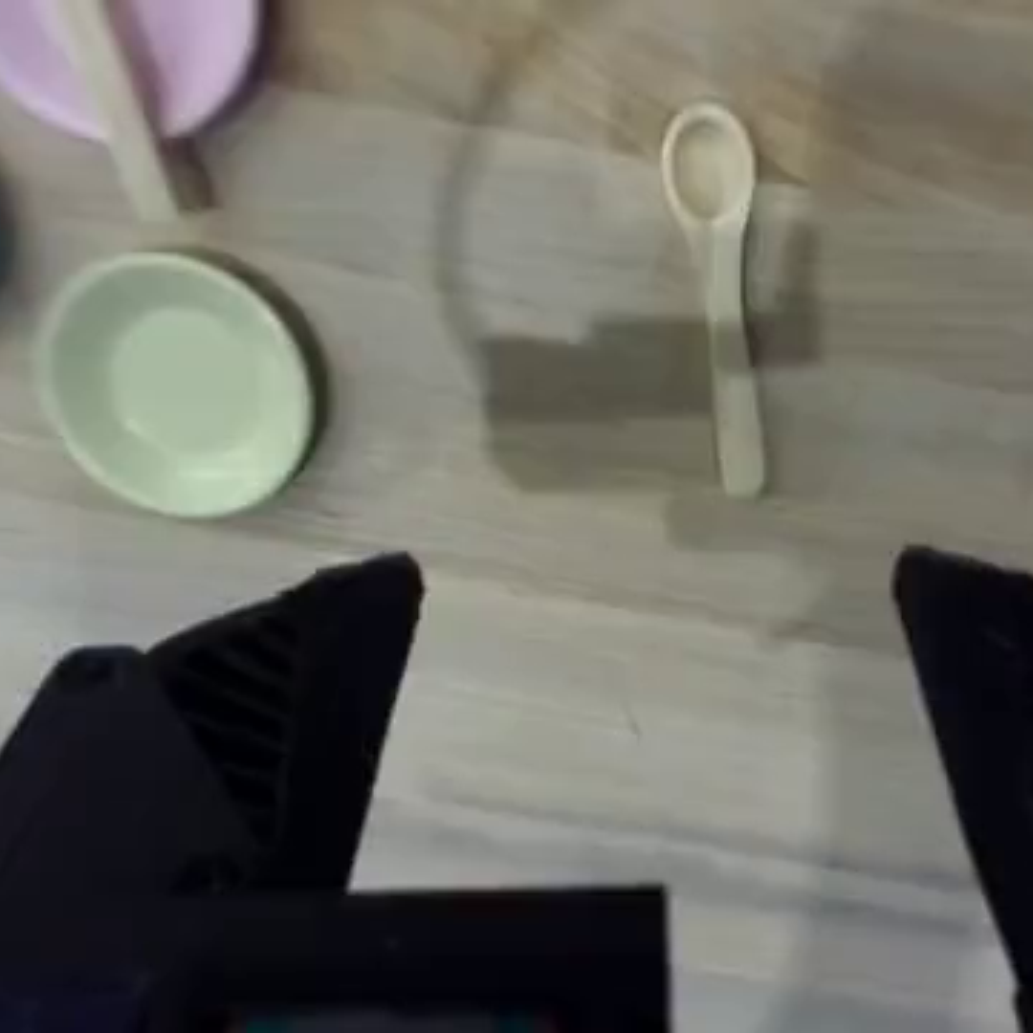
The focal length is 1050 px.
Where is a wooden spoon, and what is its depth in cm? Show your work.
Location: (718, 274)
Edge pixels: (706, 101), (720, 485)
Apparent span = √((720 - 706)² + (485 - 101)²) = 384 px
Real span ≈ 10.8 cm
Depth = focal length · real span / apparent span = 1050 · 10.8 / 384 = 29.5 cm
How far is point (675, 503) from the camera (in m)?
0.32
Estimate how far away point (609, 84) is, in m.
0.28
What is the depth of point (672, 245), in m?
0.29
